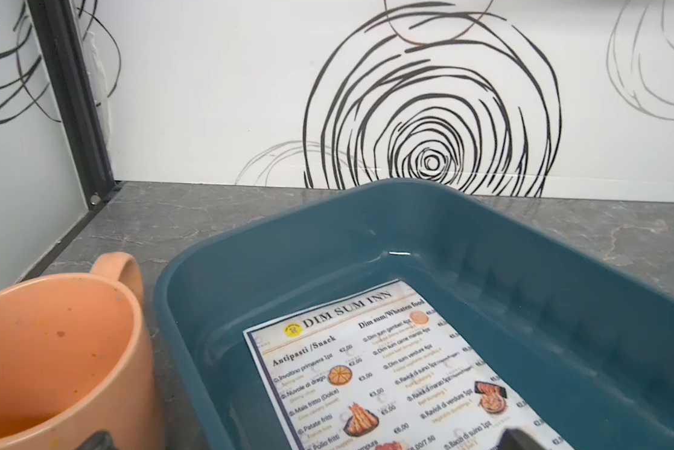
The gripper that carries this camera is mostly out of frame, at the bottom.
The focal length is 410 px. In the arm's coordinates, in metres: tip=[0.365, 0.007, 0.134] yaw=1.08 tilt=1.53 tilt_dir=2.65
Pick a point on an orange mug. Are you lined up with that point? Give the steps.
Orange mug: pixel (24, 388)
Where the gripper would land, going straight down: below the image
Gap right in the image ≈ -0.145 m
Gap up in the image ≈ 0.085 m
Image right, in the arm's axes = (cos(yaw), sin(yaw)) = (cos(1.08), sin(1.08)) = (0.471, 0.882)
Image up, in the arm's axes = (-sin(yaw), cos(yaw)) = (-0.882, 0.471)
Move = gap right · image right + gap up · image up = -0.145 · (0.471, 0.882) + 0.085 · (-0.882, 0.471) = (-0.143, -0.088) m
New position = tip + move = (0.365, 0.007) + (-0.143, -0.088) = (0.222, -0.081) m
Distance to move = √((-0.143)² + (-0.088)²) = 0.168 m
Lined up (within 0.02 m)? 0.168 ≥ 0.02, so no
